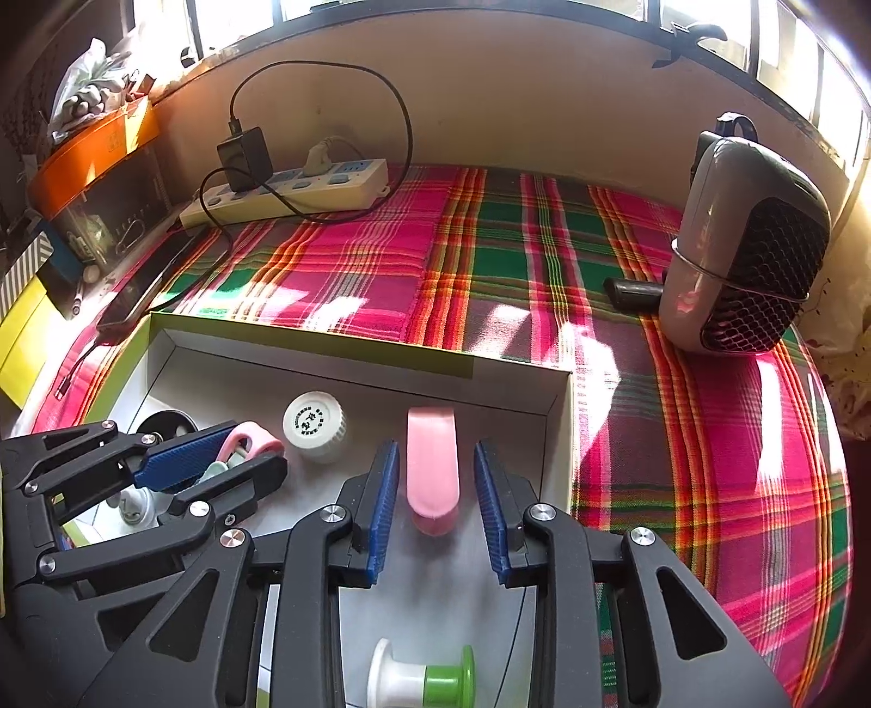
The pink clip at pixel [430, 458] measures 0.7 inches across.
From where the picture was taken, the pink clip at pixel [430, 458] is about 4.4 inches away.
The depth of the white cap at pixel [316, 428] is 4.9 inches.
